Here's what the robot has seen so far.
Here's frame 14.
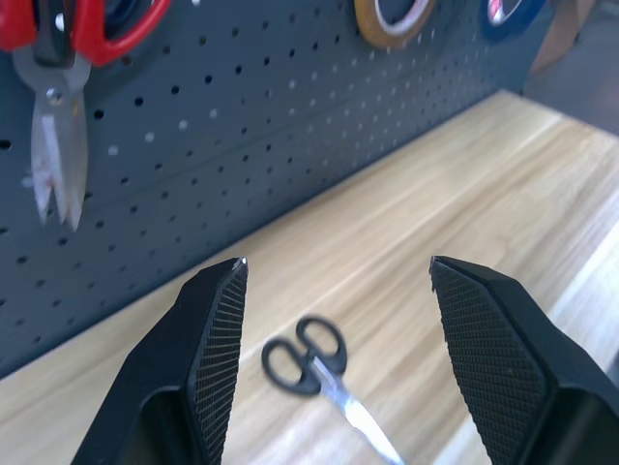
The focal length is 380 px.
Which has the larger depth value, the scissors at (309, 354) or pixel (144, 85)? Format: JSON {"result": "scissors at (309, 354)"}
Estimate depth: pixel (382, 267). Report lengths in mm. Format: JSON {"result_mm": 348}
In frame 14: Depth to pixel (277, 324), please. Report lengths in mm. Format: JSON {"result_mm": 306}
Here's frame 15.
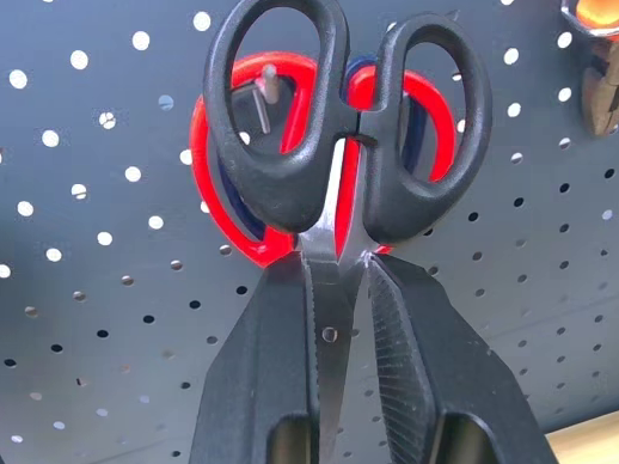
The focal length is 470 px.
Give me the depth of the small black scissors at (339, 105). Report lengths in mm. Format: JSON {"result_mm": 93}
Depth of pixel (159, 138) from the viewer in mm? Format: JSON {"result_mm": 180}
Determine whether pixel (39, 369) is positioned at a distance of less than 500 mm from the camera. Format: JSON {"result": true}
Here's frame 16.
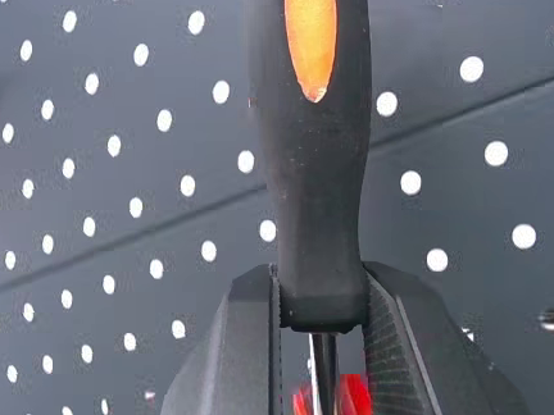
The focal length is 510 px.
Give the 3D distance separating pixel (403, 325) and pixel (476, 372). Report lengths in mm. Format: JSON {"result_mm": 12}
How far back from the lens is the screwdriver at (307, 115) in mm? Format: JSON {"result_mm": 83}
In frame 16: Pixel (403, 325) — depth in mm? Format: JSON {"result_mm": 74}
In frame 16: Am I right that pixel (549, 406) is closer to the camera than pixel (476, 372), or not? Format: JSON {"result": false}
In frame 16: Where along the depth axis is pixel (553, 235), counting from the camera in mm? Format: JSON {"result_mm": 139}
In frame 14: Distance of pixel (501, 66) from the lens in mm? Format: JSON {"result_mm": 542}
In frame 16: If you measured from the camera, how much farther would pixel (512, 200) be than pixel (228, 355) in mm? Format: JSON {"result_mm": 75}
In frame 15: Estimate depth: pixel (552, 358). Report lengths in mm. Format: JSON {"result_mm": 288}
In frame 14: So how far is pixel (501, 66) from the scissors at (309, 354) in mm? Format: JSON {"result_mm": 500}
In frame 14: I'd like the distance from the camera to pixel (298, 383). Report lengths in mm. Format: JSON {"result_mm": 275}
